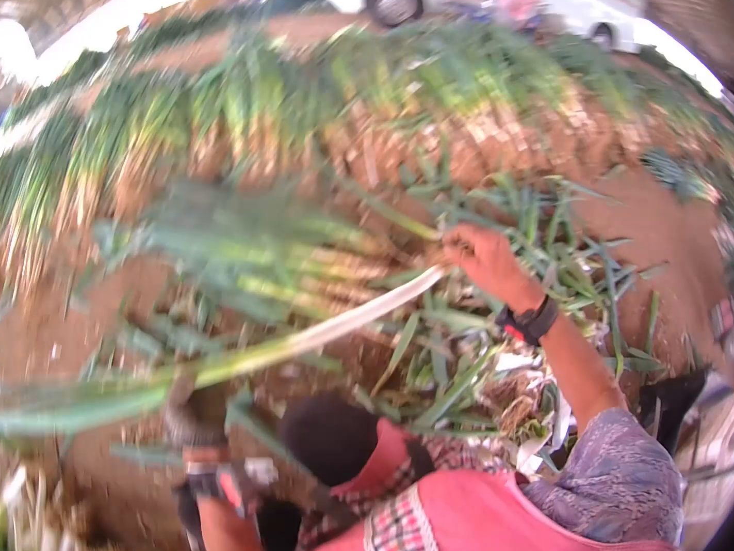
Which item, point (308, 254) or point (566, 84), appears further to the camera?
point (566, 84)

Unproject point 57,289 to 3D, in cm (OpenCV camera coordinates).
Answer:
(-131.3, 9.8, 87.2)

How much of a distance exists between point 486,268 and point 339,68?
1.266 m

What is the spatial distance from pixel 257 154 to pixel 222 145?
19.0cm

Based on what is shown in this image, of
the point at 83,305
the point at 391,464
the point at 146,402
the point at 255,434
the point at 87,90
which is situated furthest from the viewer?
the point at 87,90

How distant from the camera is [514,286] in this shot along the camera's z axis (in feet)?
1.176

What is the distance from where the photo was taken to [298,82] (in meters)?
1.238

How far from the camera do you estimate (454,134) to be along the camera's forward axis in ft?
3.907

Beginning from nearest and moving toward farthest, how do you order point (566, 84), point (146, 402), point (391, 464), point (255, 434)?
1. point (146, 402)
2. point (391, 464)
3. point (255, 434)
4. point (566, 84)

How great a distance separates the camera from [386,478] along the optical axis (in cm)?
36.8

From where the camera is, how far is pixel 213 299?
88.7cm

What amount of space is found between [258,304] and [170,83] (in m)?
1.269

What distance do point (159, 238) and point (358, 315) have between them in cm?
93.1

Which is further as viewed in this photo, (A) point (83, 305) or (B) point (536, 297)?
(A) point (83, 305)

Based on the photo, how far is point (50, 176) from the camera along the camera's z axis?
912mm

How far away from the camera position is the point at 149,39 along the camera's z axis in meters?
2.729

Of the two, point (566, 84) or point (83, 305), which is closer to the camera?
point (83, 305)

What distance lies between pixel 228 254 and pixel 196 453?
2.236 feet

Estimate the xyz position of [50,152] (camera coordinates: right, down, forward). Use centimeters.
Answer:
(-157.8, -59.8, 89.2)

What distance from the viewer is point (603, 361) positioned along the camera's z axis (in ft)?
0.979

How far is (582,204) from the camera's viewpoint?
106.7cm

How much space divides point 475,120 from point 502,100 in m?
0.230

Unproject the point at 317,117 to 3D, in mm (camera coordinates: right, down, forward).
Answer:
(-193, -661, 1200)
